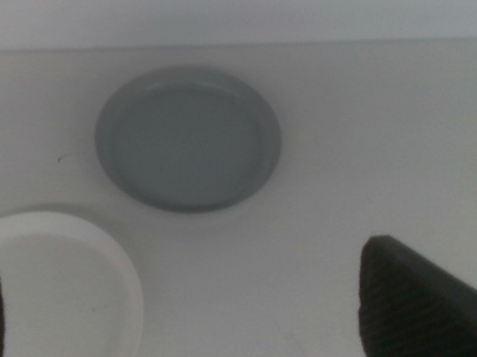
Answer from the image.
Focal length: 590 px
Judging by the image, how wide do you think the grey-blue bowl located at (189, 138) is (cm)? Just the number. 18.8
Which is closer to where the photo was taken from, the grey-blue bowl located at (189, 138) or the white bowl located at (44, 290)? white bowl
